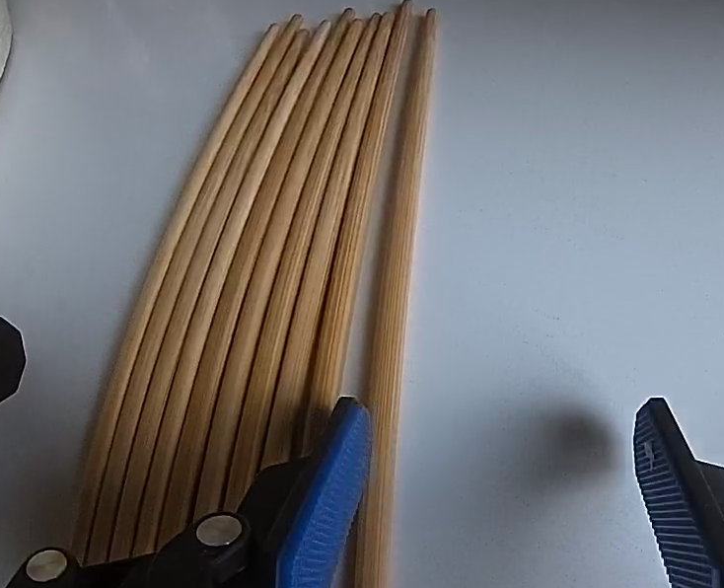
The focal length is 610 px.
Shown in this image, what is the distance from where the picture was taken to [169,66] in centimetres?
22.3

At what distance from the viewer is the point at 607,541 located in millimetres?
113

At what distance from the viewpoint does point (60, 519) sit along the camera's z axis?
14.4 cm

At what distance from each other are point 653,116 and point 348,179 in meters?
0.093

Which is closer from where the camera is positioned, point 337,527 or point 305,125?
point 337,527

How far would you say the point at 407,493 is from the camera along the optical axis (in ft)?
0.421

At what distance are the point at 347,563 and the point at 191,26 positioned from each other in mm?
215

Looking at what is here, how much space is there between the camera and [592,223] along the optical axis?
0.149 metres

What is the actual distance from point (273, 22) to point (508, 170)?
12.2 centimetres

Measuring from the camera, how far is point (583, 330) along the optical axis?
0.447 feet

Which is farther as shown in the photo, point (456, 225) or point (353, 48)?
point (353, 48)

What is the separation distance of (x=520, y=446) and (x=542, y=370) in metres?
0.019

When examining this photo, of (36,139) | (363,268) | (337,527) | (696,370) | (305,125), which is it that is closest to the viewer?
(337,527)

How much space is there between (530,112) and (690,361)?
0.088m

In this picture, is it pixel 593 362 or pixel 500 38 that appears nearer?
pixel 593 362

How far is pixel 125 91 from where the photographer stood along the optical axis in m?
0.222

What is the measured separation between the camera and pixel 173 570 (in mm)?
75

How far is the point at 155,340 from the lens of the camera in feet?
0.522

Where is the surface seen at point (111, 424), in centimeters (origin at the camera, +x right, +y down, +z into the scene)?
(-6.9, 3.4, 15.1)

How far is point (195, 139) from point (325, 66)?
0.165 feet

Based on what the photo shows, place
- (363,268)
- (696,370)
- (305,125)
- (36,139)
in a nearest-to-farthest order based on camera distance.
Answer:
(696,370) < (363,268) < (305,125) < (36,139)

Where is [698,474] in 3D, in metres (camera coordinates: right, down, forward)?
(0.052, 0.029, 0.082)

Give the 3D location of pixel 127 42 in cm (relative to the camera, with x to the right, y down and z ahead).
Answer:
(-11.0, -10.8, 24.2)
